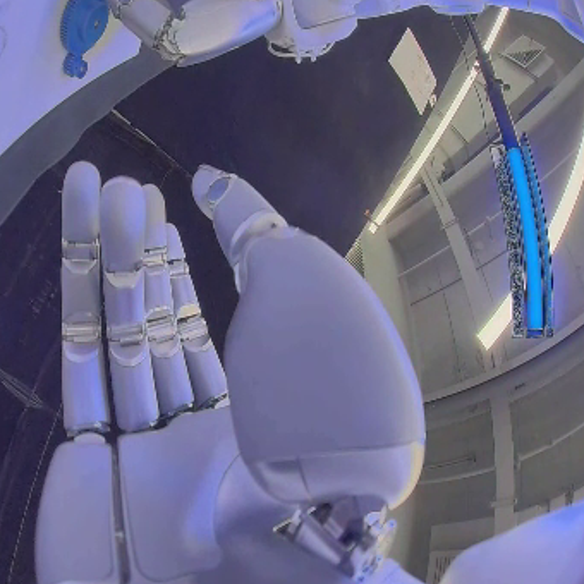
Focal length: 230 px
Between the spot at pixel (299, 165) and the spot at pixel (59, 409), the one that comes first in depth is the spot at pixel (59, 409).
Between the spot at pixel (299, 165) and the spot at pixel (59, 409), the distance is 44.3 inches.
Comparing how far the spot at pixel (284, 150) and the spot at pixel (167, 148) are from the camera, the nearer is the spot at pixel (167, 148).
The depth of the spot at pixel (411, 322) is 107.6 inches.
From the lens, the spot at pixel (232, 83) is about 28.5 inches away.
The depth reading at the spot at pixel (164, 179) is 28.4 inches.
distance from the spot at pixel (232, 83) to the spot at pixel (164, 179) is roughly 16.0 inches
